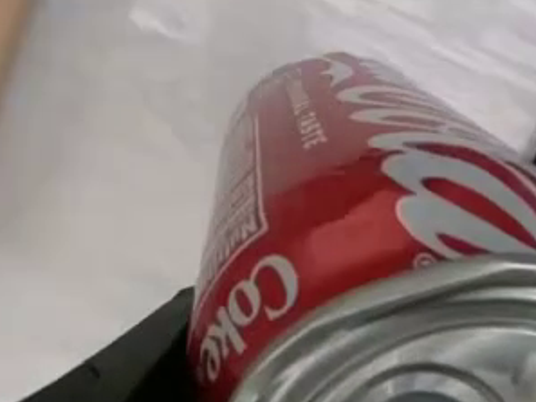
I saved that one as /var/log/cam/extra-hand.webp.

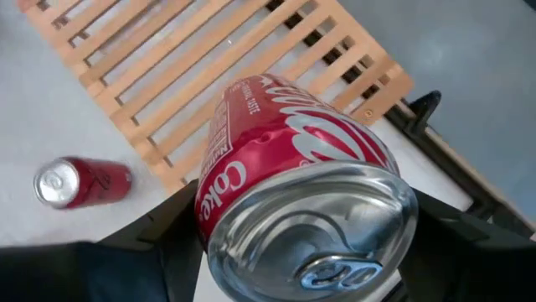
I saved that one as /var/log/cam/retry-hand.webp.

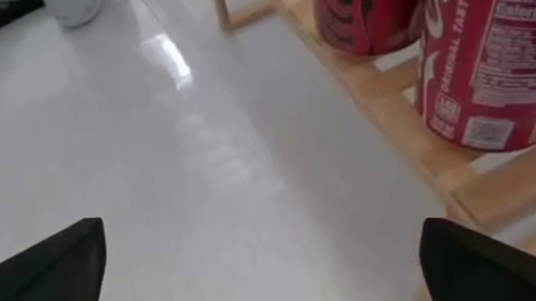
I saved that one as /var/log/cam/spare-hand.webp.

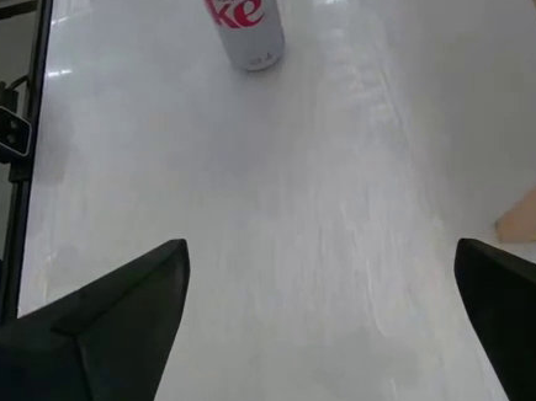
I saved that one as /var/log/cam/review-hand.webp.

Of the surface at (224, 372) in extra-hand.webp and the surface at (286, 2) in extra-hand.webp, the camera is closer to the surface at (224, 372) in extra-hand.webp.
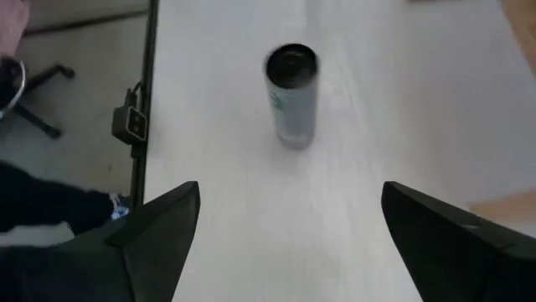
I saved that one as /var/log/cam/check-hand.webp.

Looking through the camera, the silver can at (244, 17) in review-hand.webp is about 364 mm away.
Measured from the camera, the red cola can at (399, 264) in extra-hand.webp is 66 mm away.
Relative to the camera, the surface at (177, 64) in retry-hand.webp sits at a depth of 280 mm.
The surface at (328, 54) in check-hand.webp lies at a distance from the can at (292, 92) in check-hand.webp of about 231 mm.
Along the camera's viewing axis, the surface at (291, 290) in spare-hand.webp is 383 mm out.
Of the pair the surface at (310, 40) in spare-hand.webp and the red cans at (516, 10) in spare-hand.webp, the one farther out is the surface at (310, 40) in spare-hand.webp.
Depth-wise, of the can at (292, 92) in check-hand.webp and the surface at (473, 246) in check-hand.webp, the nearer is the surface at (473, 246) in check-hand.webp.
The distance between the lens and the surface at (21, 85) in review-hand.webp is 485 mm.
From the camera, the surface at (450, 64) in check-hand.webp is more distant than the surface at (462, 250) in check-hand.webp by 354 mm.
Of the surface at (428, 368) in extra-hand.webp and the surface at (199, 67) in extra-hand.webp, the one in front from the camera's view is the surface at (428, 368) in extra-hand.webp.
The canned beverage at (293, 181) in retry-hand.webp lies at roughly 67 mm from the camera.
